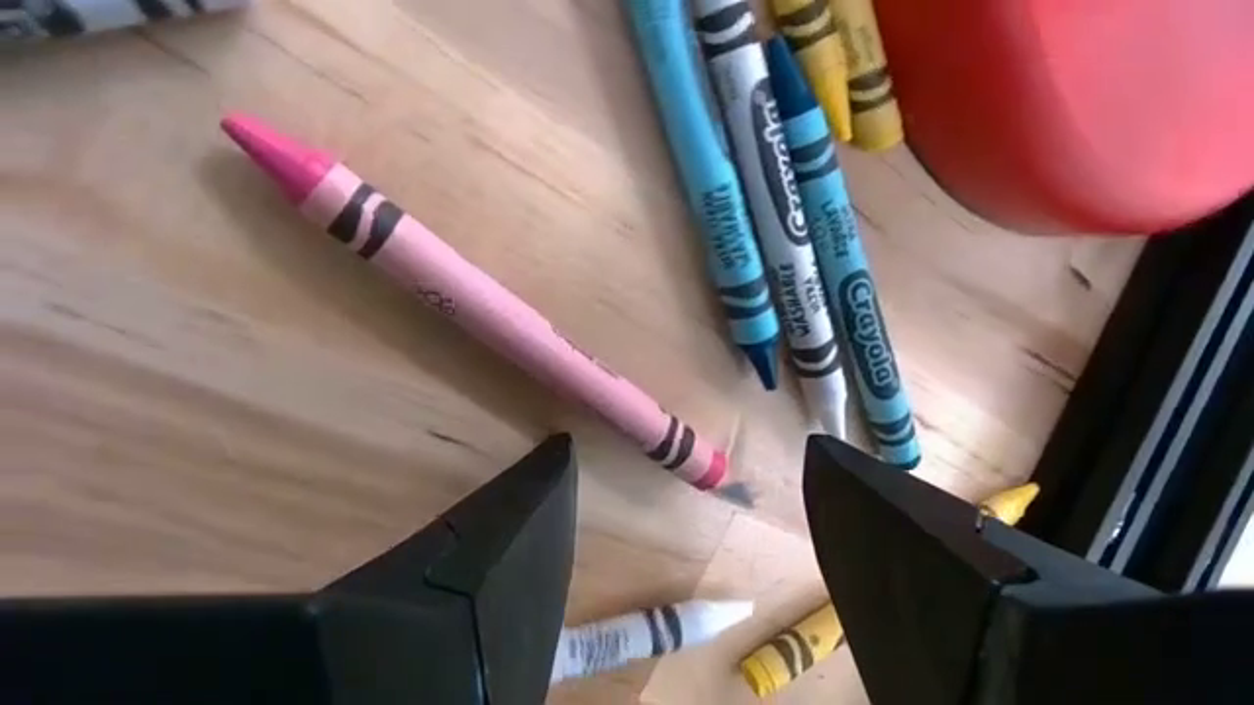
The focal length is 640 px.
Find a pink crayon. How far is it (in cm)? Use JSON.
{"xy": [328, 192], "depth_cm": 8.1}
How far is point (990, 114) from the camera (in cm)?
11.3
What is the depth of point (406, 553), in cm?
6.5
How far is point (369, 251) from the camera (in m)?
0.09
